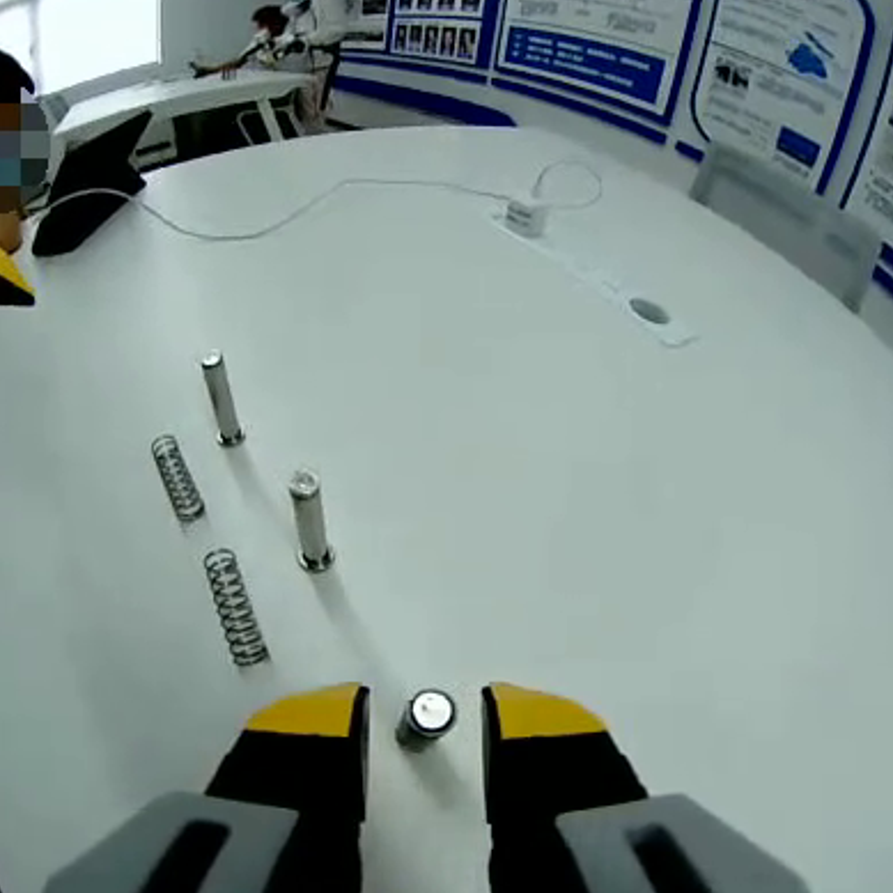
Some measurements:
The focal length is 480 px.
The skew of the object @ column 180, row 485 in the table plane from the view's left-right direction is 49°.
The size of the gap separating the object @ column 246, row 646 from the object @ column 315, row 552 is 2.7 centimeters.
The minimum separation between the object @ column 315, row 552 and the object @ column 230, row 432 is 7.9 centimeters.
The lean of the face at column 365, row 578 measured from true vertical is 90°.
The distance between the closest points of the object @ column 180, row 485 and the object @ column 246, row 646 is 2.2 centimeters.
